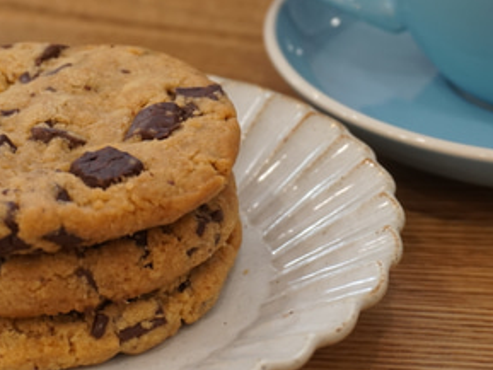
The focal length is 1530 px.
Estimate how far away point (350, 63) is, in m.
0.403
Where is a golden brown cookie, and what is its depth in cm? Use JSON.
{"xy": [34, 149], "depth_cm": 29.6}
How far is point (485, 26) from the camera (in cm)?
35.3
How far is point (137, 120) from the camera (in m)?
0.303
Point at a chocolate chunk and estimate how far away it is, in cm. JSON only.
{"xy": [104, 167], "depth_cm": 28.4}
